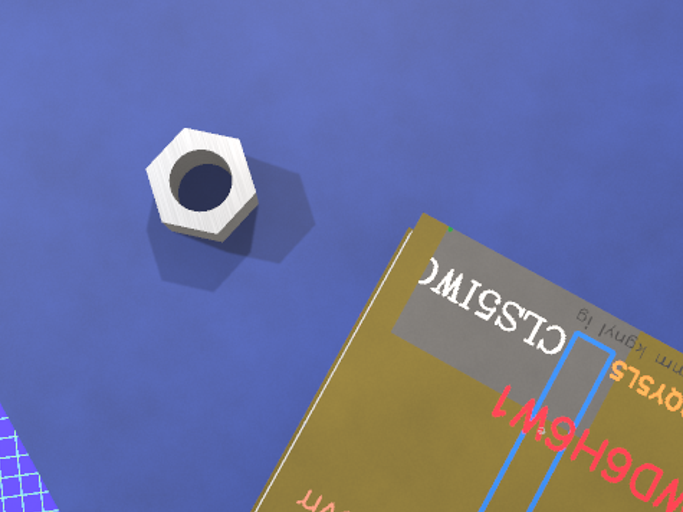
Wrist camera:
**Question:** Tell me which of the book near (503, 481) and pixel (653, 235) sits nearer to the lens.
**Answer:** book near (503, 481)

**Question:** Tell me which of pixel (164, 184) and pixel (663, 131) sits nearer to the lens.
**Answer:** pixel (164, 184)

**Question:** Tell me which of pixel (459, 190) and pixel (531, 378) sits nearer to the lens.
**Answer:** pixel (531, 378)

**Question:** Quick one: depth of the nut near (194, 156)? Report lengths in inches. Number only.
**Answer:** 10.4

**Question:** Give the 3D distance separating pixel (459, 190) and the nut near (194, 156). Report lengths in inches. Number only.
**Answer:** 4.3

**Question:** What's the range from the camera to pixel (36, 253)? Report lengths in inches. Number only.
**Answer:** 10.5

